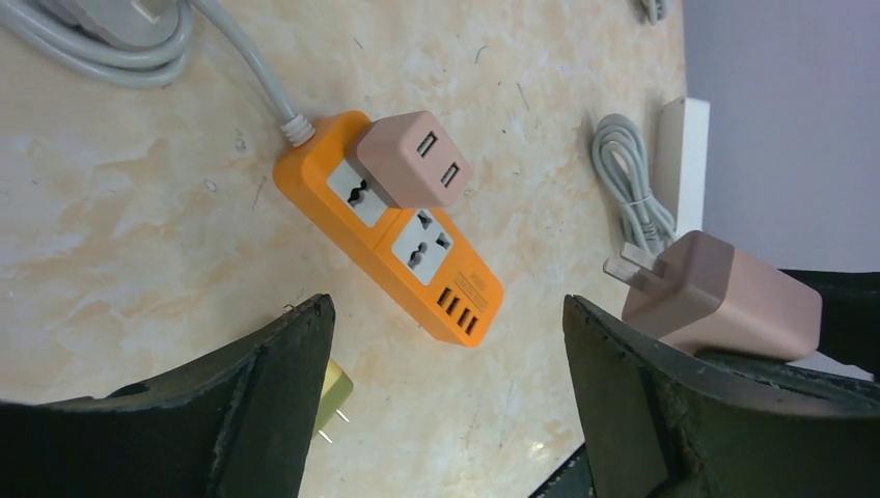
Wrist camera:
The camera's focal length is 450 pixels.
Question: In this image, how far are the gripper's fingertips from the orange plastic power strip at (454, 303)?
Answer: 12.3 centimeters

Question: sideways offset the plug at (408, 155) vs gripper
Answer: 1.6 centimeters left

Question: How far away does the plug at (408, 155) sit from the point where this was shot?
Answer: 18.4 centimeters

